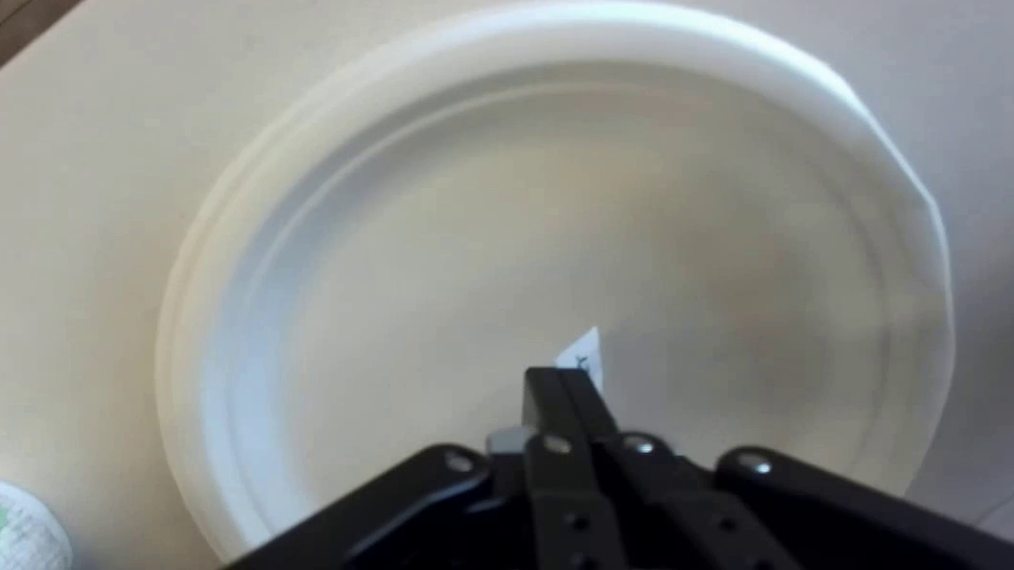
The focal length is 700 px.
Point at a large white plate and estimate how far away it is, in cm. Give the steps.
Pixel: (577, 164)
Edges: (165, 301), (940, 224)
Apparent size = √((940 - 165)² + (301 - 224)²) = 779 px
Actual size ≈ 19.8 cm
Distance = focal length × actual size / apparent size = 700 × 19.8 / 779 = 17.8 cm
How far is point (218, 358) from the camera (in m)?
0.192
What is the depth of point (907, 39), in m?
0.176
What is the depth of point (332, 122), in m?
0.168
